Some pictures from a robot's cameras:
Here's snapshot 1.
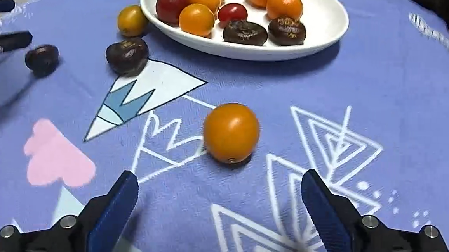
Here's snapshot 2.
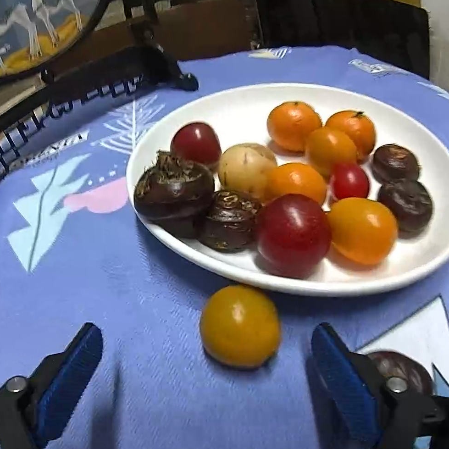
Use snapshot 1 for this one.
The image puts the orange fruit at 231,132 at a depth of 5.4 in.
